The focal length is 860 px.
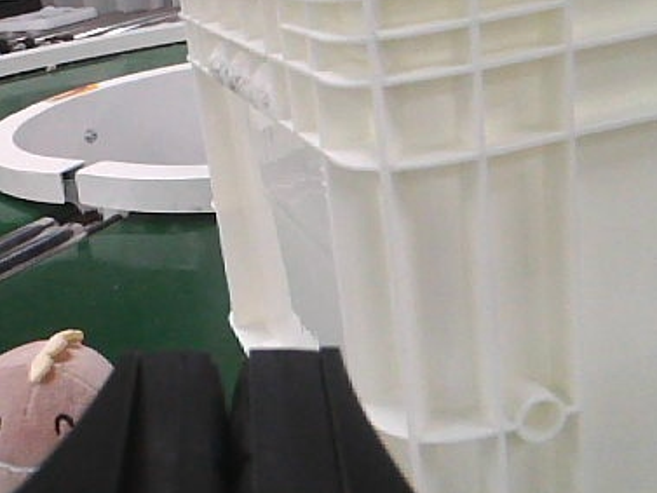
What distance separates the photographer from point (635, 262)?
0.28 meters

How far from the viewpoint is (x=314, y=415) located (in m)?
0.10

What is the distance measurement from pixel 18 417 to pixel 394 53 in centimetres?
22.5

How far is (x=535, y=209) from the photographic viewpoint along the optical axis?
0.27 m

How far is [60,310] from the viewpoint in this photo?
598 mm

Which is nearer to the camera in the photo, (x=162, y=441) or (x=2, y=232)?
(x=162, y=441)

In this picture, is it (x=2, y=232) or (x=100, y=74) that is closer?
(x=2, y=232)

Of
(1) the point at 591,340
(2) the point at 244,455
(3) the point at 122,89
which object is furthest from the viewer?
(3) the point at 122,89

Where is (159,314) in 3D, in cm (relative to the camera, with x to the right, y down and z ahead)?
(-11.5, 4.7, 58.0)

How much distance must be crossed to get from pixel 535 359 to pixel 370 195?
7.9cm

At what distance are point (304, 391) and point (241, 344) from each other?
0.42 metres

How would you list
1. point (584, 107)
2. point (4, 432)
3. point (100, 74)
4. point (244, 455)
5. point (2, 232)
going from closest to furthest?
point (244, 455), point (584, 107), point (4, 432), point (2, 232), point (100, 74)

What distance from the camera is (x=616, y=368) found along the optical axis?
0.29 m

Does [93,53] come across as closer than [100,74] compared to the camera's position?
No

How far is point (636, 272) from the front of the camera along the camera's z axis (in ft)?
0.94

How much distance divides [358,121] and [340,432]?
0.16m

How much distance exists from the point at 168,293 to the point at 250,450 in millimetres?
527

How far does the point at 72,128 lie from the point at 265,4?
0.90m

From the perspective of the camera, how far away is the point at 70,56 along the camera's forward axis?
166.2 centimetres

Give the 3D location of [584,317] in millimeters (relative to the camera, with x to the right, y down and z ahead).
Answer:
(79, 22, 283)

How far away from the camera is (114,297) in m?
0.61

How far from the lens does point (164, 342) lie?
0.54 m

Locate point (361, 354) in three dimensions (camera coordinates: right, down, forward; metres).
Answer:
(0.010, 0.035, 0.286)
